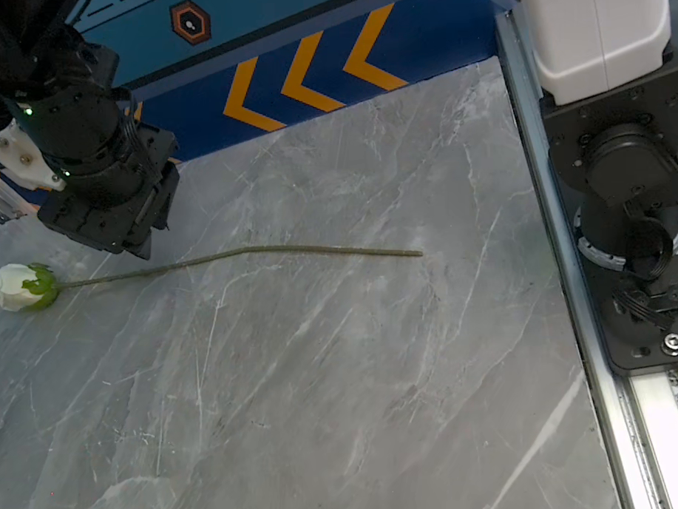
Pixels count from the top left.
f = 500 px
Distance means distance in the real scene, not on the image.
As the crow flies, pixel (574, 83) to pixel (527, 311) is 158 millimetres.
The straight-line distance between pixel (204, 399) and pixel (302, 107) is 384 millimetres.
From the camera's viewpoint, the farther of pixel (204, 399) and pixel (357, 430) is pixel (204, 399).
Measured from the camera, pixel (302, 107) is 661 millimetres away.
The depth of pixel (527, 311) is 353 millimetres.
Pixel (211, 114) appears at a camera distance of 672 millimetres.
